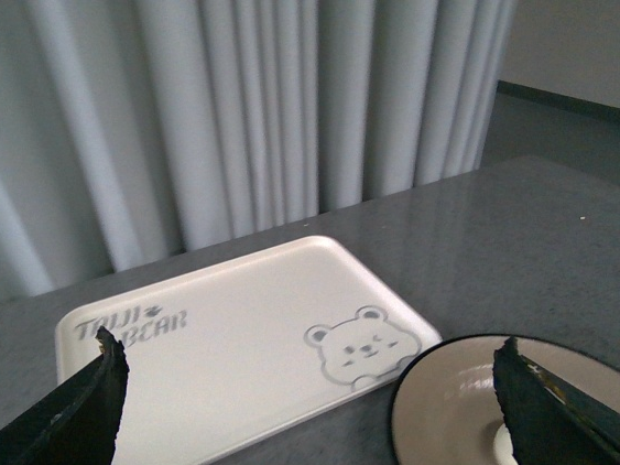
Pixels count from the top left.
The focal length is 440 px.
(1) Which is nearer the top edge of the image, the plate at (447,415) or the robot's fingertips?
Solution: The robot's fingertips are nearer the top of the image than the plate at (447,415).
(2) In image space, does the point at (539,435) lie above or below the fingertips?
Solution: The point at (539,435) appears below the fingertips in the frame.
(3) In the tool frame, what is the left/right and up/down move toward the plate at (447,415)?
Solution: The gripper should go 14.3 cm right and 21.9 cm down.
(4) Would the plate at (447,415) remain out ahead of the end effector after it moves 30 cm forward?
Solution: no
